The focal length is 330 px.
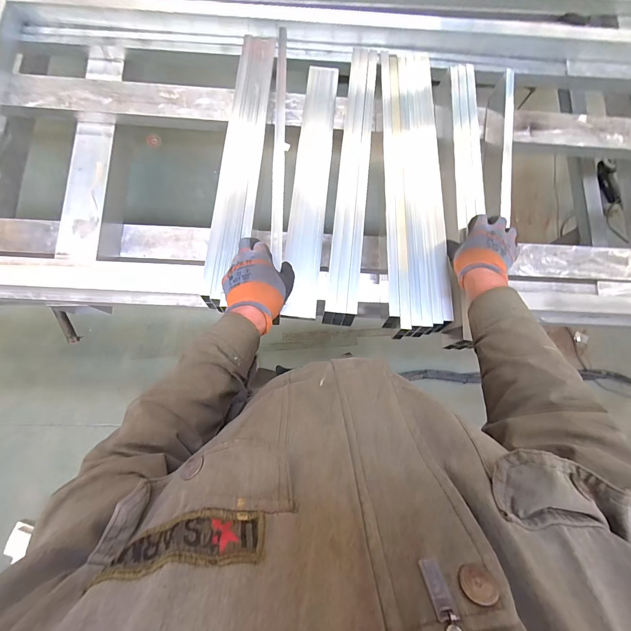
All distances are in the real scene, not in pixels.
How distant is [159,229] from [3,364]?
109.8cm

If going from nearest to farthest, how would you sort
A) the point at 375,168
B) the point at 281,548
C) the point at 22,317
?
1. the point at 281,548
2. the point at 375,168
3. the point at 22,317

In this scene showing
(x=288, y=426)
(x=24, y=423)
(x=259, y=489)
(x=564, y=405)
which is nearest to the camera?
(x=259, y=489)

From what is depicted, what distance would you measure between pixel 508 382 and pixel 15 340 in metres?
1.831

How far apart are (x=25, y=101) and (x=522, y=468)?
4.104 feet

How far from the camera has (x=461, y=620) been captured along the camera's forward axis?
146mm

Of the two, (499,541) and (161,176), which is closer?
(499,541)

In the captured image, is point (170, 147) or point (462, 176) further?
point (170, 147)

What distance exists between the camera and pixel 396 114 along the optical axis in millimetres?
782

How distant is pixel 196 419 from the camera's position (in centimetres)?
38.7

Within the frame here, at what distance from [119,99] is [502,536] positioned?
1142 millimetres

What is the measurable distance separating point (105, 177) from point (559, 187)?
6.699 ft

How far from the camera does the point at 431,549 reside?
0.580 ft

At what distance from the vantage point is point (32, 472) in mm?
1285

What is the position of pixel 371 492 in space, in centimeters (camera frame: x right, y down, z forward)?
(3.9, 12.2, 22.7)

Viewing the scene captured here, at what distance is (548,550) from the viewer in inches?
7.50

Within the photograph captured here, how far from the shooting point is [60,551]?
0.200 meters

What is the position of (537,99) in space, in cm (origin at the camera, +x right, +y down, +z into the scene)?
(107.1, -104.4, 161.8)

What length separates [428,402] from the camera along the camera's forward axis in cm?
30.8

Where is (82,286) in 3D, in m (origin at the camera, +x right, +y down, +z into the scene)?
(-0.523, -0.065, 0.738)

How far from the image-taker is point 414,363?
4.864 feet

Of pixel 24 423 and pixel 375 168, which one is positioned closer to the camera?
pixel 375 168

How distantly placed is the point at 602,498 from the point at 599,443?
0.142 meters
